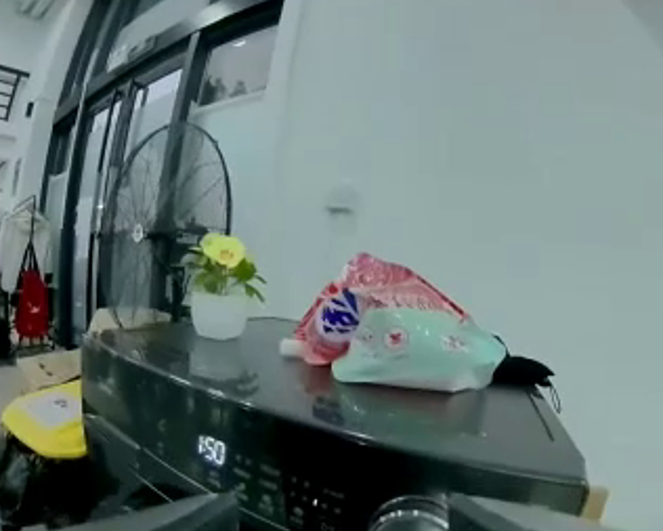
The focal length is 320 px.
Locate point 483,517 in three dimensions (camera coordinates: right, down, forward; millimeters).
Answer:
(38, 59, 56)

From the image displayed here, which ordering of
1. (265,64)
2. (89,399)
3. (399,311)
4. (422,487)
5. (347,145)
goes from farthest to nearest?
(265,64) → (347,145) → (89,399) → (399,311) → (422,487)

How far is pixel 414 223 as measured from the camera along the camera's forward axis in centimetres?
97.8

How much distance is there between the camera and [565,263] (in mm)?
777

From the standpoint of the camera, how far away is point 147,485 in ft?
0.862

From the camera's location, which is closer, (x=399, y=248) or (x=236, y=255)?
(x=236, y=255)

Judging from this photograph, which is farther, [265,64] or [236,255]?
[265,64]

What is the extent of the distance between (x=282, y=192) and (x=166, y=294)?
3.715 ft

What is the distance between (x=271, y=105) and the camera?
49.12 inches

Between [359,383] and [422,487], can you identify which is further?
[359,383]

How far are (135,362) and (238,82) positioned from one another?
6.631ft

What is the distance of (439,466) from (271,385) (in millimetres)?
168

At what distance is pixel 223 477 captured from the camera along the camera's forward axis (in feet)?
0.709

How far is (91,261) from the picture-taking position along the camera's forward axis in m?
2.201

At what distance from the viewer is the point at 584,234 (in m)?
0.764

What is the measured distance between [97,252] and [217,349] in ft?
8.155

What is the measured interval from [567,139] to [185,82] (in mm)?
2156

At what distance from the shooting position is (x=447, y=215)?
3.075 ft

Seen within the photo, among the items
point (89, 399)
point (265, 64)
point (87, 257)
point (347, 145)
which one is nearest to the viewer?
point (89, 399)

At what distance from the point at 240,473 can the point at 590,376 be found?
3.126ft

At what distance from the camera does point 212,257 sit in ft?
1.423

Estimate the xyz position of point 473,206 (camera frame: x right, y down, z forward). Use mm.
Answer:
(413, -185, 909)

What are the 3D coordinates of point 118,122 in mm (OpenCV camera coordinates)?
(-1674, -1222, 2285)
